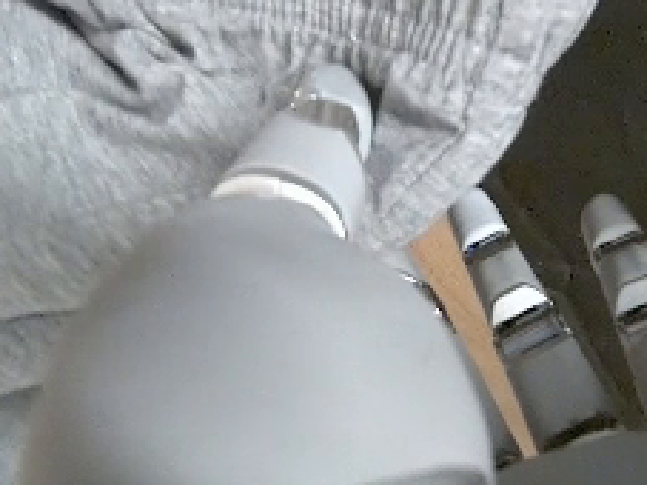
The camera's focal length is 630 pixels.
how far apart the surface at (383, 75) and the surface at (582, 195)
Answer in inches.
About 12.3 inches apart.
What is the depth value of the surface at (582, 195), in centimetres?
It's roughly 40.0 centimetres from the lens.
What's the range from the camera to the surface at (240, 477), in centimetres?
5.1 centimetres.
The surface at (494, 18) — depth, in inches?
About 4.7 inches.
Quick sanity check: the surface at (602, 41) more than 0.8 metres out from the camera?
No
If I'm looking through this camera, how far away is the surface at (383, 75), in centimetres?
It's roughly 13.2 centimetres from the lens.
